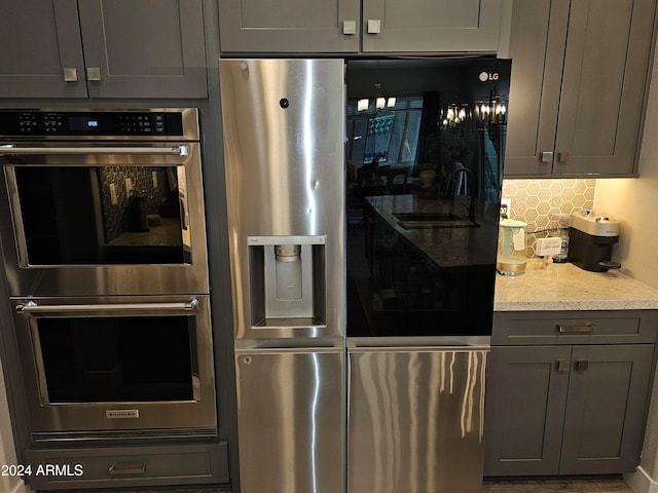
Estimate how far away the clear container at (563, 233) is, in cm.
248.8
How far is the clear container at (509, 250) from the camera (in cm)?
234.2
